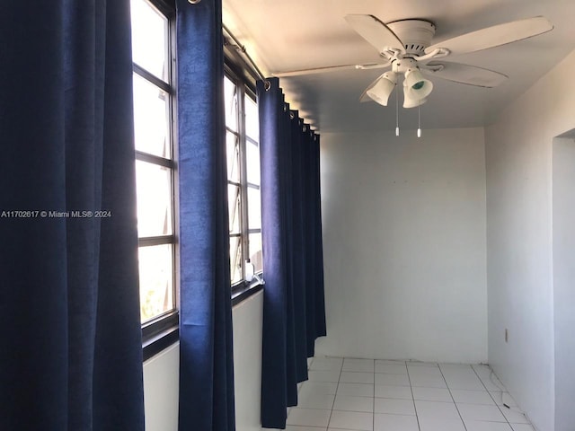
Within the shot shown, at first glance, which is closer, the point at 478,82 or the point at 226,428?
the point at 226,428

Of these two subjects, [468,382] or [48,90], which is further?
[468,382]

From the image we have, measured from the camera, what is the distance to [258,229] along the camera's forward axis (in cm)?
300

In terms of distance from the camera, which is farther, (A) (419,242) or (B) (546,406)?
(A) (419,242)

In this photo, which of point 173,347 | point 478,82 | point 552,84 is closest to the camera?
point 173,347

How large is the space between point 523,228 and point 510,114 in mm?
974

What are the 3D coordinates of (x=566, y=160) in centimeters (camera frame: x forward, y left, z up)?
(270, -176, 35)

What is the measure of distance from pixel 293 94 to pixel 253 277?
4.47ft

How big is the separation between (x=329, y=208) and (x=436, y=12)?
9.37 ft

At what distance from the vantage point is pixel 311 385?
3.81 metres

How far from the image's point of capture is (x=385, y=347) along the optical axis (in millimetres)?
4477

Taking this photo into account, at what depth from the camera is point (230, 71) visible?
7.86ft

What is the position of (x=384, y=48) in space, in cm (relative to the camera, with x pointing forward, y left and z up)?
(178, -40, 69)

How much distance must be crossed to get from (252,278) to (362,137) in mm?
2472

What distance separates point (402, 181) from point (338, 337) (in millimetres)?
1778

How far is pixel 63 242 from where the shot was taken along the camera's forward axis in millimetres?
707

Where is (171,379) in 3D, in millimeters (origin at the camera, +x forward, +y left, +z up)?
(1469, 399, -562)

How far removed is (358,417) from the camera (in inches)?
125

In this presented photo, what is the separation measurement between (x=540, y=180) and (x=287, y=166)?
1.72m

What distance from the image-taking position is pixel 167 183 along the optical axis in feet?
5.50

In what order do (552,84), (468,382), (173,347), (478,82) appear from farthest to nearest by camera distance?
1. (468,382)
2. (552,84)
3. (478,82)
4. (173,347)

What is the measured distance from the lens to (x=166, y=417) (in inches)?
56.9

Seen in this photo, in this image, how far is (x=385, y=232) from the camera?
4.49m
